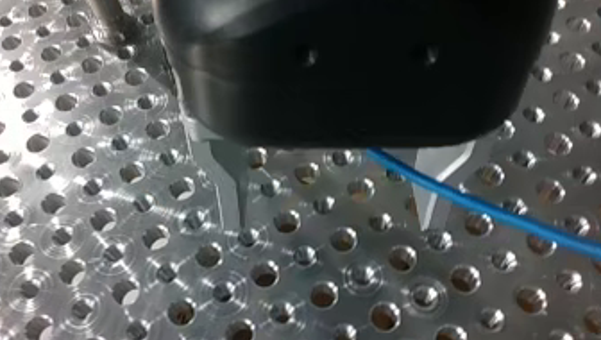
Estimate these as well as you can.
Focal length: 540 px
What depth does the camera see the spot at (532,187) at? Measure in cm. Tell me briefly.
Looks like 18.7 centimeters.
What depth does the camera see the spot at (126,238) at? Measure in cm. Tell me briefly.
Looks like 18.4 centimeters.
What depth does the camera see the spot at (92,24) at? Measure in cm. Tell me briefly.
Looks like 23.4 centimeters.
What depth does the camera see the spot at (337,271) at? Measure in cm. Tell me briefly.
Looks like 17.5 centimeters.
